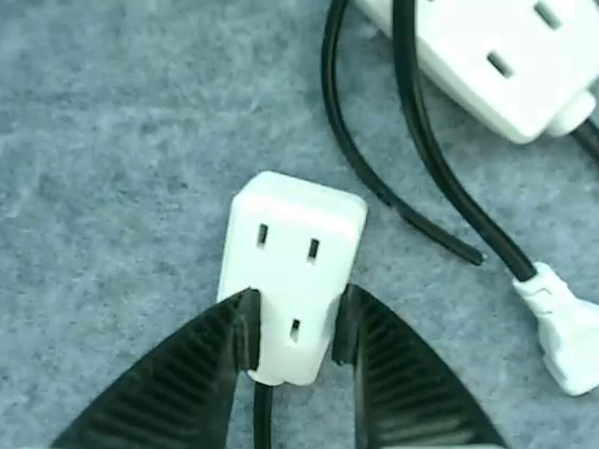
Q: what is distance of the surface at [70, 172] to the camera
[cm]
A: 12.9 cm
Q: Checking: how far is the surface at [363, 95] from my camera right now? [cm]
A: 12.0 cm
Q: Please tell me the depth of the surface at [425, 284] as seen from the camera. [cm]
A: 13.8 cm
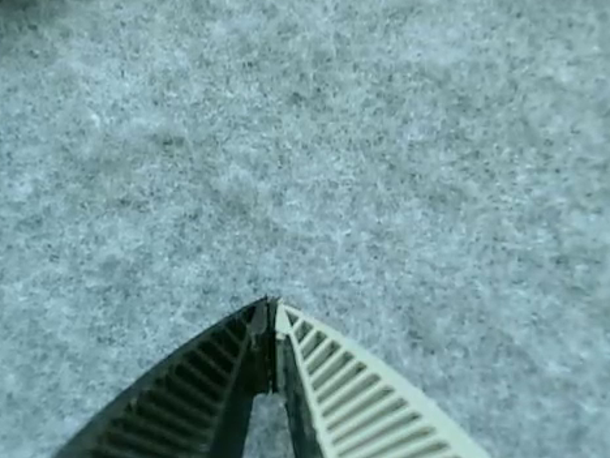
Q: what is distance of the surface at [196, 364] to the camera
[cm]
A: 10.4 cm
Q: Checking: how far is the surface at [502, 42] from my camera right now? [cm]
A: 12.9 cm
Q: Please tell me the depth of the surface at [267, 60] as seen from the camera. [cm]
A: 13.1 cm
